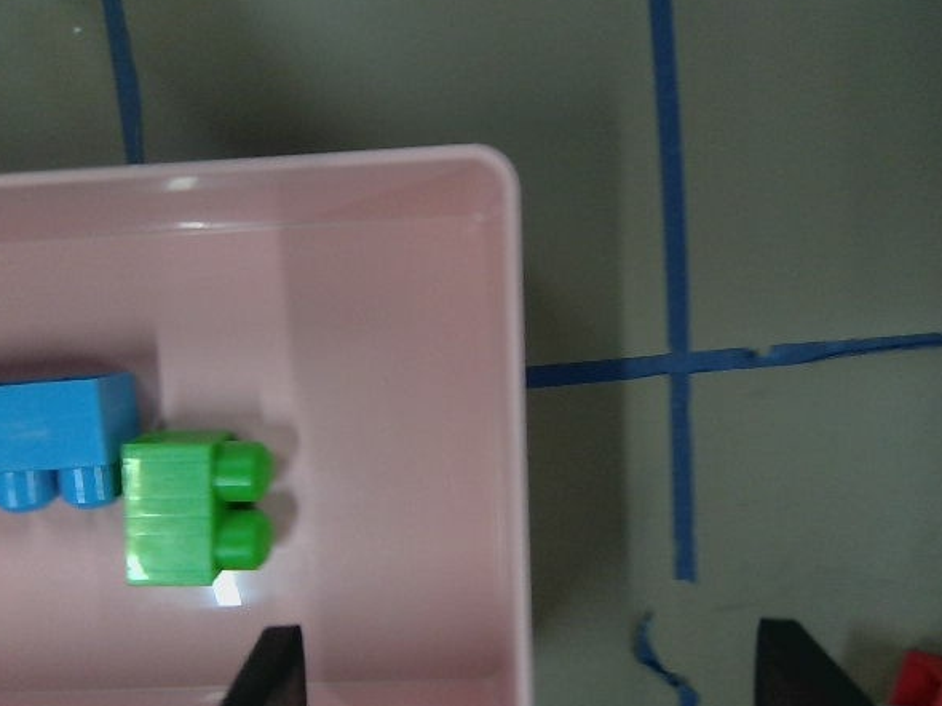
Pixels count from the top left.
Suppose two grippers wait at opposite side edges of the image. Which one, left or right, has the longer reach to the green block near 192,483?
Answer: right
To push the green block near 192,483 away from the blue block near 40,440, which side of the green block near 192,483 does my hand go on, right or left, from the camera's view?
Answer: left
